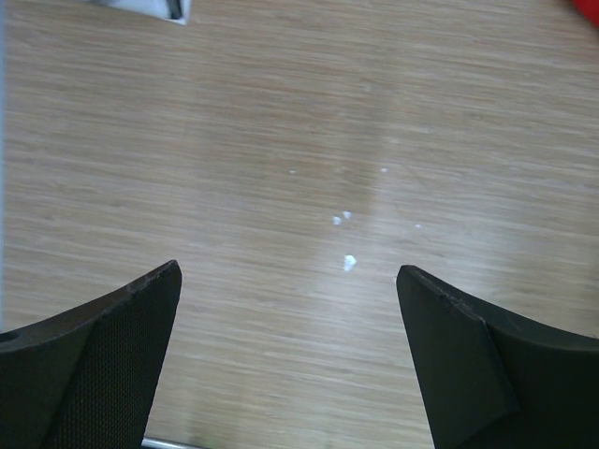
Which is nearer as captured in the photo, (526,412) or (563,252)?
(526,412)

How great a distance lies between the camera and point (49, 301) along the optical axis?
0.372m

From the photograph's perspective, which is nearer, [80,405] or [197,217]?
[80,405]

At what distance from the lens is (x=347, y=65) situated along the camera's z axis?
1.038ft

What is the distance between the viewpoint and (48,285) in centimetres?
37.0

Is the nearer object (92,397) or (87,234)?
(92,397)

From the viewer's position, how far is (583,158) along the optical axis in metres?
0.312

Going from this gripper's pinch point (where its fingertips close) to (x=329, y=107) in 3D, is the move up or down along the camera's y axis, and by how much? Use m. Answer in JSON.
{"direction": "up", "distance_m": 0.123}

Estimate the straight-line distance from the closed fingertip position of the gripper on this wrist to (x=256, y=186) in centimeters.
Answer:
20.0

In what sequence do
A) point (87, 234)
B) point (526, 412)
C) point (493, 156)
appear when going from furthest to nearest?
1. point (87, 234)
2. point (493, 156)
3. point (526, 412)

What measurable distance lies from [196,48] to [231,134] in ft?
0.266

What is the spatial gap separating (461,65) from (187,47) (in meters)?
0.239

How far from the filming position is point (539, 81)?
306 millimetres

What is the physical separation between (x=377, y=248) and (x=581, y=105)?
20.9cm

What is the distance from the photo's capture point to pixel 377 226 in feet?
1.099

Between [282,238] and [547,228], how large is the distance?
0.781 feet

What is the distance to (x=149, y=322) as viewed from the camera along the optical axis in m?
0.115

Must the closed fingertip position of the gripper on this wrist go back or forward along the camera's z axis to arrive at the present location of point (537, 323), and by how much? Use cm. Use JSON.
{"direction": "back", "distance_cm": 6.4}

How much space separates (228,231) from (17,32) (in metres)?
0.265

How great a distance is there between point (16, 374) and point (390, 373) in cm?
34.5

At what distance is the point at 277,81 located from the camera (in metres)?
0.323

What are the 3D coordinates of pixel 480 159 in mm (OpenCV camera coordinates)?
(157, -59, 319)

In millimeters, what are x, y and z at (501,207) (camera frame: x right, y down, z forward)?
(178, -17, 324)

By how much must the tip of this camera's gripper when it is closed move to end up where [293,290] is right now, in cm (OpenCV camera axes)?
(-0.3, 4.3, 20.1)

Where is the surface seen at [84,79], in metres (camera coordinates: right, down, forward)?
(-0.199, -0.135, 0.335)

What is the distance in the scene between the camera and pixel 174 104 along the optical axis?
0.332 metres

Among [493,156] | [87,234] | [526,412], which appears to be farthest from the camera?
[87,234]
